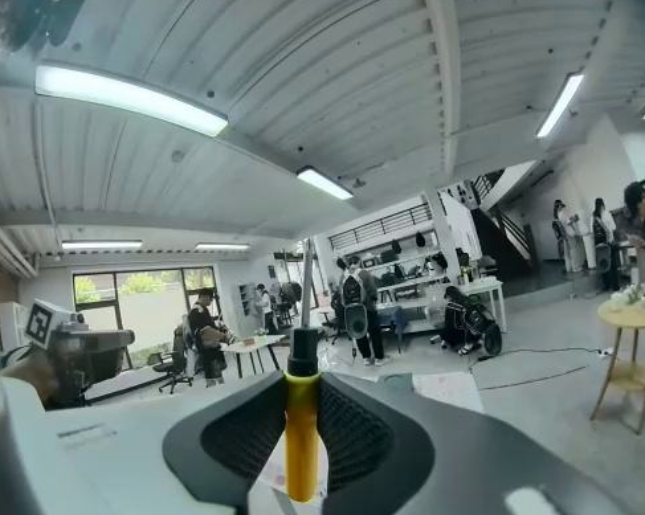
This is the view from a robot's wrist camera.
[INFO] depth order the surface at (170, 331) vs the surface at (354, 168) - farther: surface at (170, 331)
[INFO] depth of the surface at (223, 231) (m): 3.57
[INFO] nearer of the surface at (302, 201) and the surface at (260, 277): surface at (302, 201)
[INFO] estimated 3D distance, the surface at (199, 191) to the surface at (170, 331) (m): 3.97
[INFO] true distance the surface at (307, 147) to the surface at (223, 231) (m): 2.33
